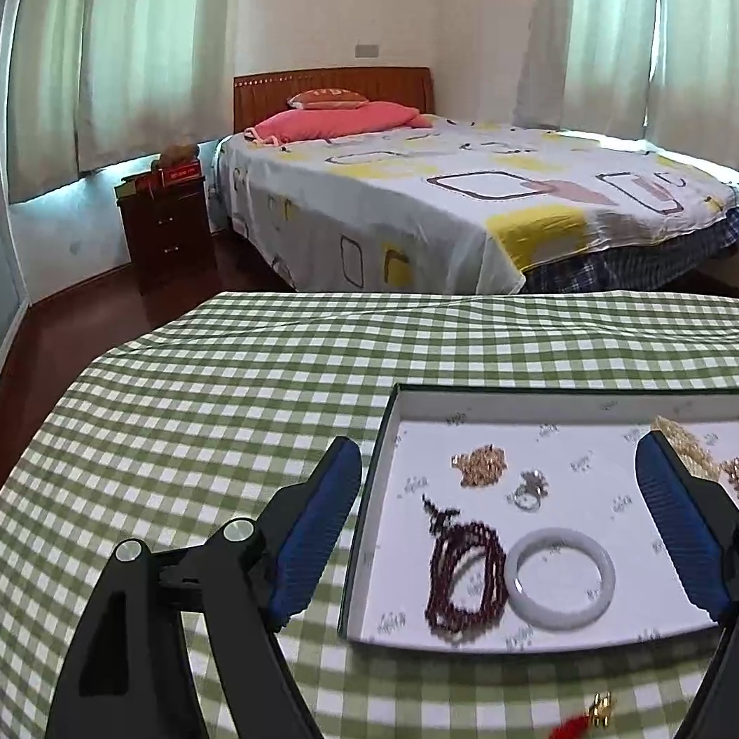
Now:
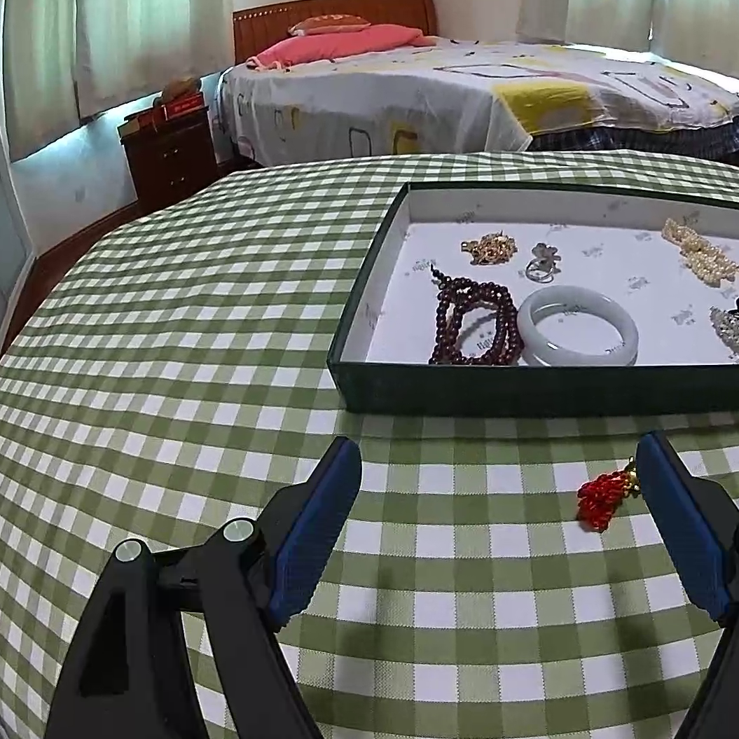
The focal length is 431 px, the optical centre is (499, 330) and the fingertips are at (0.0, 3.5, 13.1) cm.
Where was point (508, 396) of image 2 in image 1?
[494, 659]
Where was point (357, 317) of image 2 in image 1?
[358, 567]
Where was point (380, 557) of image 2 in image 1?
out of view
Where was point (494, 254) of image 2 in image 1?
[483, 477]
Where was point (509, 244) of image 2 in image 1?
[498, 462]
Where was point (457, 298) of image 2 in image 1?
[448, 537]
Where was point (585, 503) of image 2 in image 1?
out of view
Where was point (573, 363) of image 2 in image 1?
[553, 621]
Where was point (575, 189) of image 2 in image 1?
[566, 392]
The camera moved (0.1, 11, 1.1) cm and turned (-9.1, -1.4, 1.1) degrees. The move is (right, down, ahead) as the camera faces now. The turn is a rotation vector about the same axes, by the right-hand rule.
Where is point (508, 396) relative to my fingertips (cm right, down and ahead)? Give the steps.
Same point in image 1: (494, 659)
Lens distortion: too large to triangulate
Depth: about 18.7 cm
Right of the camera = (x - centre x) * depth / focal length = (508 - 499) * 18.7 / 431 = 0.4 cm
Down from the camera = (y - centre y) * depth / focal length = (396 - 330) * 18.7 / 431 = 2.9 cm
From the fingertips = (right, down, depth) - fingertips = (0.4, 2.9, 18.7) - (0.0, 3.5, 13.1) = (0.4, -0.6, 5.6) cm
Between the fingers? no
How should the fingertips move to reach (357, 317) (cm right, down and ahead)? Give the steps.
Same point in image 1: (358, 567)
Lens distortion: too large to triangulate
Depth: about 21.5 cm
Right of the camera: about -7.4 cm
Down from the camera: about -0.6 cm
From the fingertips = (right, down, depth) - fingertips = (-7.4, -0.6, 21.5) - (0.0, 3.5, 13.1) = (-7.4, -4.1, 8.4) cm
Between the fingers? no
